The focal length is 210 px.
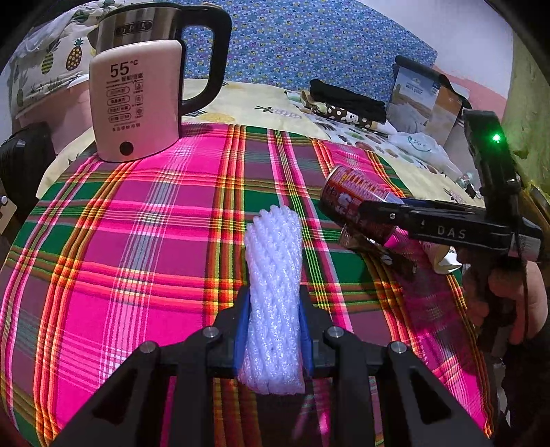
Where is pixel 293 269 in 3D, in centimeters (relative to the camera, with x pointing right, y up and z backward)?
(1.1, -1.7, -10.8)

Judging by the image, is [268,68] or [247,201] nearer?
[247,201]

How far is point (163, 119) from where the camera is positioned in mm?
218

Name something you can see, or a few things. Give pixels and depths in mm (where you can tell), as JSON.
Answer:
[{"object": "plaid cloth", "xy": [137, 240], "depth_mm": 147}, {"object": "white foam net", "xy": [275, 292]}, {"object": "kettle", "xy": [137, 100], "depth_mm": 169}]

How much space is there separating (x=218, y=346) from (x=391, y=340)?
0.14 meters

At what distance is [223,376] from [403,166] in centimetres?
84.2

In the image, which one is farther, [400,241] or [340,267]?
[400,241]

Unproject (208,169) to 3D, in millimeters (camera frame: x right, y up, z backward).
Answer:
(-74, 78, -229)

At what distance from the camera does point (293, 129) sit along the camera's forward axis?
61.1 cm

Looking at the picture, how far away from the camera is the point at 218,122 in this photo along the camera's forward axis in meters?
0.54

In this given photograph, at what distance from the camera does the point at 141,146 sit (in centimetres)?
21.4

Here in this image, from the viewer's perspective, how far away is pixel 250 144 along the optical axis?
293 millimetres

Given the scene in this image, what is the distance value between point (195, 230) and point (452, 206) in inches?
9.59

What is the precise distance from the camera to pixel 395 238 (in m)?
0.22

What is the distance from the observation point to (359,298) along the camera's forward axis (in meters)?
0.16

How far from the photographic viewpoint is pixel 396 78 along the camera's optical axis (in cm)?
91.5

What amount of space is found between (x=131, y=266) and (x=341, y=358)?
148mm

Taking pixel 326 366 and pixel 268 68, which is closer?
pixel 326 366
